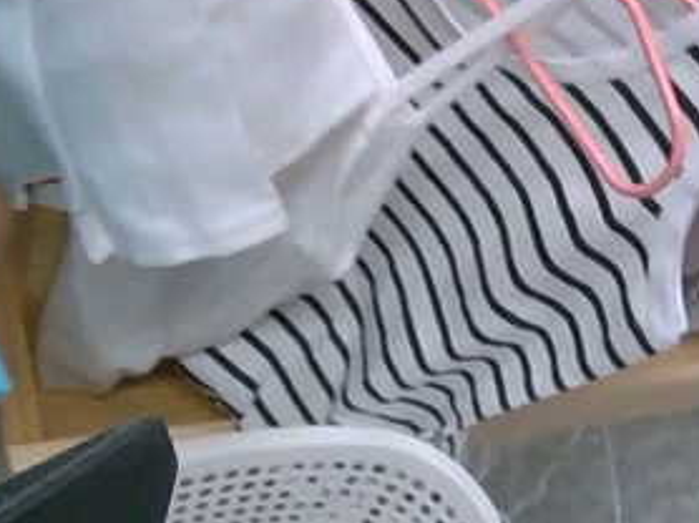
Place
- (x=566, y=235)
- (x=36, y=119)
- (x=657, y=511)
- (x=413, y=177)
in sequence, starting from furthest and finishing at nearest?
1. (x=657, y=511)
2. (x=413, y=177)
3. (x=566, y=235)
4. (x=36, y=119)

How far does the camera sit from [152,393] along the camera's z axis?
0.593 meters

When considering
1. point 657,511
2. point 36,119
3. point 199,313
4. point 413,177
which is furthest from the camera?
point 657,511

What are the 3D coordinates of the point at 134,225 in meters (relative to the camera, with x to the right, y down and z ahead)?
(-0.063, -0.010, 0.308)

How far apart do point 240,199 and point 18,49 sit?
7.5cm

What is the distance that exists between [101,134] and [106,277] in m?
0.208

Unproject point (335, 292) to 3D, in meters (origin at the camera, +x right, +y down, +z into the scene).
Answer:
(-0.006, 0.017, 0.533)

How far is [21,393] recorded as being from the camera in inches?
20.38

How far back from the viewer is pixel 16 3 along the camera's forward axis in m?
0.276

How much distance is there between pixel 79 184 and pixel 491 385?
0.811ft

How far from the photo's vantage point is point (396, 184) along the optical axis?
0.487 meters

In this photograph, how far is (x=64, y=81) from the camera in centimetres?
28.4

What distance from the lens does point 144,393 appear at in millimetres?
592

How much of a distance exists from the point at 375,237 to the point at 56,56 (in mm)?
247

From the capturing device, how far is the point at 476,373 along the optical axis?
1.586 feet

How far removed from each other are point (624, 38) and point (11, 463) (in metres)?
0.348

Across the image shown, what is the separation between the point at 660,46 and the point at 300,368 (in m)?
0.251

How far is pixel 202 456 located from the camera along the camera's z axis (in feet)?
1.610

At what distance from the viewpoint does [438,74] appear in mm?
350

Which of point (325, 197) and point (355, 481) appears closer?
point (325, 197)

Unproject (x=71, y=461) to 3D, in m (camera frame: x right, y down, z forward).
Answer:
(-0.034, 0.025, 0.127)

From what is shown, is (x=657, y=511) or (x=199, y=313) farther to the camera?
(x=657, y=511)

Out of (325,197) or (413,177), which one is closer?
(325,197)
